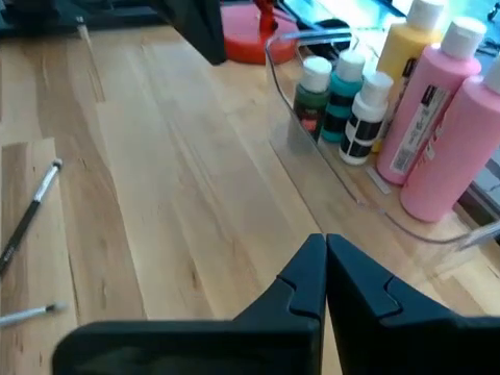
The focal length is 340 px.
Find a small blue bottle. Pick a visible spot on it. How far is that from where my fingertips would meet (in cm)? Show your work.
Where the fingertips would meet: pixel (328, 246), depth ≈ 10.9 cm
Small blue bottle: pixel (347, 74), depth ≈ 33.2 cm
Ahead = object depth − fingertip depth = 33.2 − 10.9 = 22.3 cm
Right of the fingertips ≈ 4.1 cm
Down from the fingertips ≈ -13.3 cm
Distance = √(ahead² + right² + down²) = √(22.3² + 4.1² + (-13.3)²) = 26.3 cm
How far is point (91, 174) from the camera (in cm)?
32.0
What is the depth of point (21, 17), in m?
0.440
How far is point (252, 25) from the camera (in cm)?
50.5
